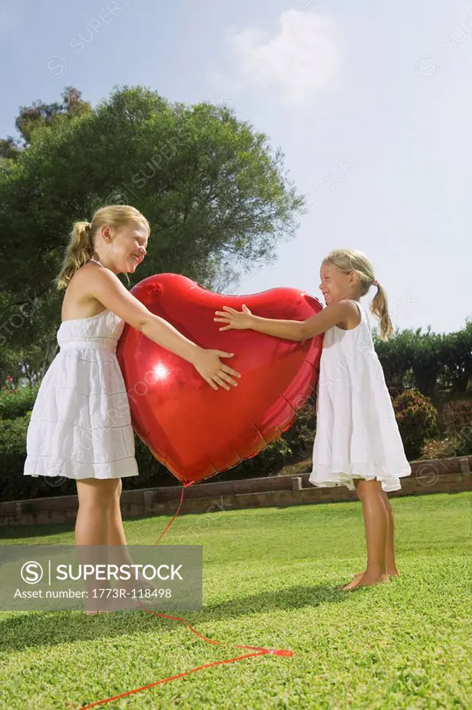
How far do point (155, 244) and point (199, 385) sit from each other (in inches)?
435

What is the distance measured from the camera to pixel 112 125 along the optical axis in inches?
599

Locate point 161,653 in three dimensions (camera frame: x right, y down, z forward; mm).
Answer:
(-282, 1136, 2447)

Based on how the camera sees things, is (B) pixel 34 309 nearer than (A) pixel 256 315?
No

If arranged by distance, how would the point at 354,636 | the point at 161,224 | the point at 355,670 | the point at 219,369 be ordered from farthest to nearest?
the point at 161,224, the point at 219,369, the point at 354,636, the point at 355,670

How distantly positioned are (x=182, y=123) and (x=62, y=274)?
41.0 feet

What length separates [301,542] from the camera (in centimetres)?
672

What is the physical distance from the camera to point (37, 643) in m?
2.88

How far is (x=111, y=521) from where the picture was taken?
3443mm

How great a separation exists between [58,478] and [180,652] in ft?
28.9

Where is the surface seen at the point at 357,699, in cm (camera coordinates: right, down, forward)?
(35, 98, 183)

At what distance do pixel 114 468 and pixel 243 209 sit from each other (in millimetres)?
12845

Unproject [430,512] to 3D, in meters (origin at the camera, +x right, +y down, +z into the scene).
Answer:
(2.37, 1.92, 7.85)

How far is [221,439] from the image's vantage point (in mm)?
3309

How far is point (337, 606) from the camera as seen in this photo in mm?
3064

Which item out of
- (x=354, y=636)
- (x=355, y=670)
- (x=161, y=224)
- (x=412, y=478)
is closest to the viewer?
(x=355, y=670)

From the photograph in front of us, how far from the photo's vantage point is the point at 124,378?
11.3 feet

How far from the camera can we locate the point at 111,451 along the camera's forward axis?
3.28 meters

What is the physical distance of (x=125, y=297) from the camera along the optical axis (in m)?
3.35

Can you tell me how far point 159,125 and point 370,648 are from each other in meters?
14.3

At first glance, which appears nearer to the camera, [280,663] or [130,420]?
[280,663]

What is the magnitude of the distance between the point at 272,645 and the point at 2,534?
8217 mm

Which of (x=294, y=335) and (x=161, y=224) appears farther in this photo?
(x=161, y=224)
